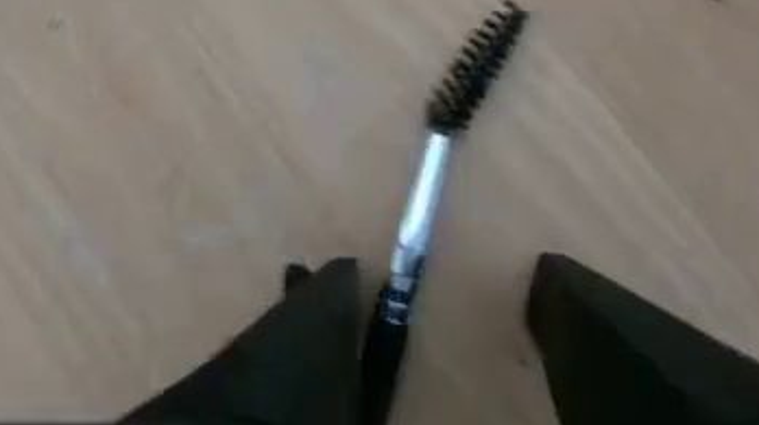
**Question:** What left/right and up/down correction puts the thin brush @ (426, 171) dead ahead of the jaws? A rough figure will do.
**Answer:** 0 cm left, 2 cm up

